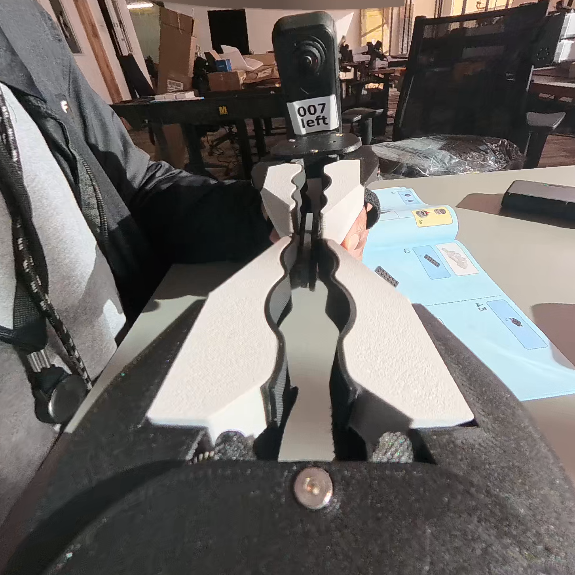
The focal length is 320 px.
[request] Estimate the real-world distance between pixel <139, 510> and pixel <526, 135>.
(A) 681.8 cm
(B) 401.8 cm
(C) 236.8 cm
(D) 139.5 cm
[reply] D
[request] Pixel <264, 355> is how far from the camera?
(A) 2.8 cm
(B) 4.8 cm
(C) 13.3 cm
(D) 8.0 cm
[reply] D
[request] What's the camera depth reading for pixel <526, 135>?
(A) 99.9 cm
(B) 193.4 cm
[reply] A
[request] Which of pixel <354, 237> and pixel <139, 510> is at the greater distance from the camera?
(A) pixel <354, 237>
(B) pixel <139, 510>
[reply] A
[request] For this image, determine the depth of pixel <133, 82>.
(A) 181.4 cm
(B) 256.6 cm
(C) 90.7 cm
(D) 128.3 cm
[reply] B
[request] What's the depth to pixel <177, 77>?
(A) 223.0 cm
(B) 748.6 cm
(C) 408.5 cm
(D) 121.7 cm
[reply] A
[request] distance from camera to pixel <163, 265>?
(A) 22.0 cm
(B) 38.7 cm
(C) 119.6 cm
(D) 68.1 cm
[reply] B
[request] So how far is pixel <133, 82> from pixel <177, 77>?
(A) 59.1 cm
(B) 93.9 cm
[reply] A
